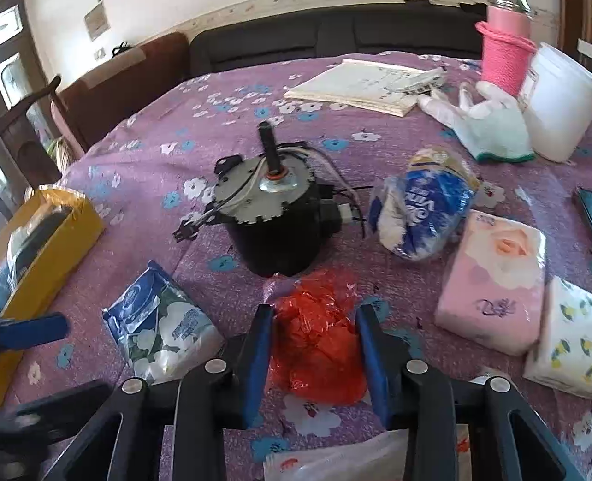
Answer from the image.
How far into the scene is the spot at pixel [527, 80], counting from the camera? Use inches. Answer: Relative to the camera, the spot at pixel [527, 80] sits at a depth of 6.8 inches.
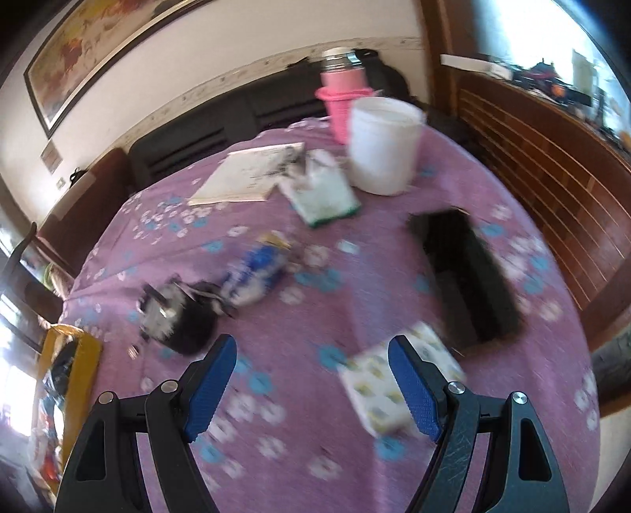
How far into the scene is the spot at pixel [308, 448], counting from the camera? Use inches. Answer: Relative to the camera, the spot at pixel [308, 448] sits at a depth of 5.7 inches.
